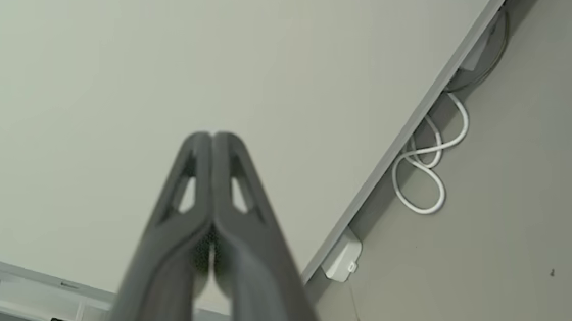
Depth reading at the spot at pixel x=126, y=101? Measure in centimetres. Round it. Say it as you would aloud.
Answer: seventy-six centimetres
In the actual world, the spot at pixel x=555, y=209 is how far from the spot at pixel x=568, y=46? Measure in centimetres. Round it. Say it as you would aloud.
Answer: twenty-three centimetres
How far would I have to move to get from the spot at pixel x=307, y=73 to the spot at pixel x=270, y=86 in a straight line? Measure in centimetres. Round it. Say it as you would aloud.
Answer: six centimetres
What's the z-distance of the spot at pixel x=307, y=73 from the camera? Measure in centimetres. Round it. Say it as you would aloud.
Answer: seventy-eight centimetres
Tell me the distance from the viewpoint to the spot at pixel x=430, y=223. Measure in centimetres. Round it. Say it as you would aloud.
Answer: eighty-seven centimetres
